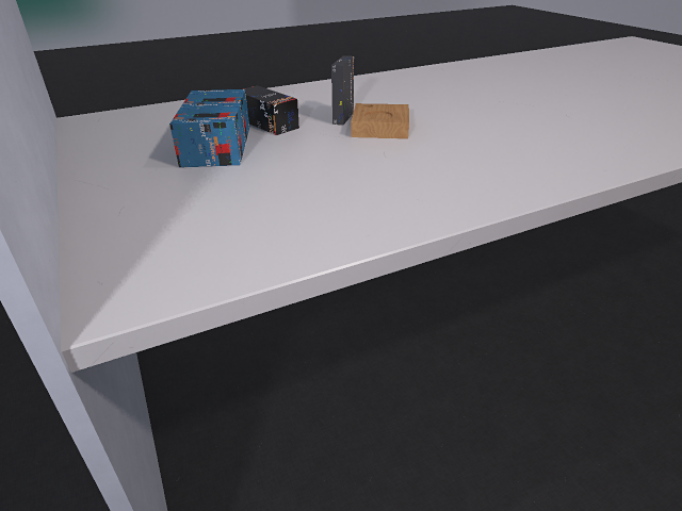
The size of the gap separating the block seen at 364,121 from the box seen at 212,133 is 17.5 centimeters.
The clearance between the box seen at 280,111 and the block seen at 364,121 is 9.5 centimeters.
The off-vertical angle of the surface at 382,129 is 0°.
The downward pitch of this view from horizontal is 34°.
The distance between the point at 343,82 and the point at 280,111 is 11.9 centimeters.
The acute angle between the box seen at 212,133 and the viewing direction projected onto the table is 3°.
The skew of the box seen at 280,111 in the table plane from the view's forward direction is 43°.
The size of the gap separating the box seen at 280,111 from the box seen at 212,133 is 1.0 centimeters.
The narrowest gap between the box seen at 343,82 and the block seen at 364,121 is 1.0 centimeters.
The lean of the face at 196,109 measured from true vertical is 90°.
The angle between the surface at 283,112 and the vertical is 0°.
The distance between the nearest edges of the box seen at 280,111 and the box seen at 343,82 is 6.1 centimeters.
